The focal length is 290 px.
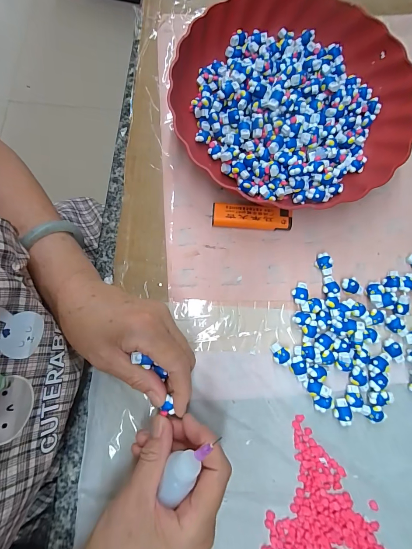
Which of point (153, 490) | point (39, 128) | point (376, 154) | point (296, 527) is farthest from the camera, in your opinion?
point (39, 128)

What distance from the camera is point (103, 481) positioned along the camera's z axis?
25.6 cm

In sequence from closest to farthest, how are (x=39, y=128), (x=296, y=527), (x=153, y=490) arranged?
(x=153, y=490)
(x=296, y=527)
(x=39, y=128)

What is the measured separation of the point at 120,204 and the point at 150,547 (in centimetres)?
28.1

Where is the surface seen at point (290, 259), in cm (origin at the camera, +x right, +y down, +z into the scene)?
(8.7, -1.6, 30.1)

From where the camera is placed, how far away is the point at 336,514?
0.259m

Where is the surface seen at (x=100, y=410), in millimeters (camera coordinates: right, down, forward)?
(-97, 124, 266)

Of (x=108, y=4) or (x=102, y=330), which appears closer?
(x=102, y=330)

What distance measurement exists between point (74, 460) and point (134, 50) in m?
0.458

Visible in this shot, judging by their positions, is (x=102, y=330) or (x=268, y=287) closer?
(x=102, y=330)

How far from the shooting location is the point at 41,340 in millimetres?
211

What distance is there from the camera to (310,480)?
26.2 centimetres

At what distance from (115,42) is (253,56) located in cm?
141.0

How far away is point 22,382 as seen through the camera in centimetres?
20.2

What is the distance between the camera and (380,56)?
1.018 ft

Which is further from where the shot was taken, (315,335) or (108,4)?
(108,4)

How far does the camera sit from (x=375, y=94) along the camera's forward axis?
1.041 feet

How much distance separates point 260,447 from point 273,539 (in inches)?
2.77

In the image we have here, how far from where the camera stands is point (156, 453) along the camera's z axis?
21.7 cm

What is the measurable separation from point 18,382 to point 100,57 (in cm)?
172.5

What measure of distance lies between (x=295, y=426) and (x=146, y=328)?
0.169 m

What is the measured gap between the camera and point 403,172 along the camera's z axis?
0.319 meters

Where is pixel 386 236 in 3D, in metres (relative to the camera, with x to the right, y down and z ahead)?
(0.193, -0.042, 0.313)
